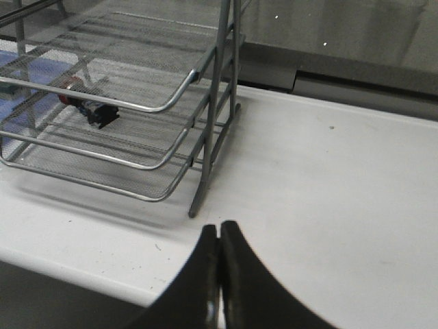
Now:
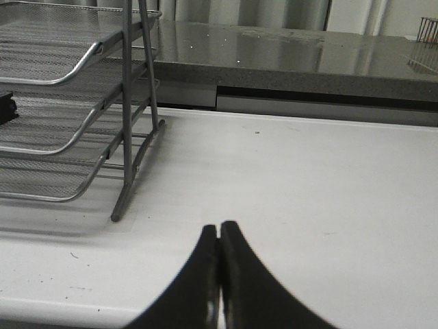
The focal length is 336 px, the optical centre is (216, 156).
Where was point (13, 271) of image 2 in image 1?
[111, 254]
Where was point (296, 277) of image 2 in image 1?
[348, 304]
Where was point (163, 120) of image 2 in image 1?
[239, 104]
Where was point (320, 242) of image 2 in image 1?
[377, 271]
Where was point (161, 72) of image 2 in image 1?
[243, 51]
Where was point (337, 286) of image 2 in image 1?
[385, 321]
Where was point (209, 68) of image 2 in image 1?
[292, 52]
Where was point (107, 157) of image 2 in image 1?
[191, 164]
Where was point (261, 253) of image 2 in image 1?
[318, 273]
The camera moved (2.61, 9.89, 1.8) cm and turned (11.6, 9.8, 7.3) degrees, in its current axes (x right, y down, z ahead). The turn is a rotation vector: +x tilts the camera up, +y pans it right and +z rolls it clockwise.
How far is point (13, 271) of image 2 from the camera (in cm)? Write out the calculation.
Match in image 1: (111, 254)
Lens distortion: small
Corrected for the turn = (111, 254) rotated by (-11.6, -9.8, -7.3) degrees = (51, 364)
Shift in y = 364 − 271 = 93 px
Pixels from centre = 364 − 156 = 208 px
Depth = (focal length × move down − pixels from centre × move ahead) / shift = (336 × 9.89 − 208 × 1.8) / 93 = (3323.04 − 374.4) / 93 = 2948.64 / 93 = 31.7 cm
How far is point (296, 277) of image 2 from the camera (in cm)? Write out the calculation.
Match in image 1: (348, 304)
Lens distortion: small
Corrected for the turn = (348, 304) rotated by (-11.6, -9.8, -7.3) degrees = (319, 366)
Shift in y = 366 − 277 = 89 px
Pixels from centre = 366 − 156 = 210 px
Depth = (focal length × move down − pixels from centre × move ahead) / shift = (336 × 9.89 − 210 × 1.8) / 89 = (3323.04 − 378) / 89 = 2945.04 / 89 = 33.1 cm
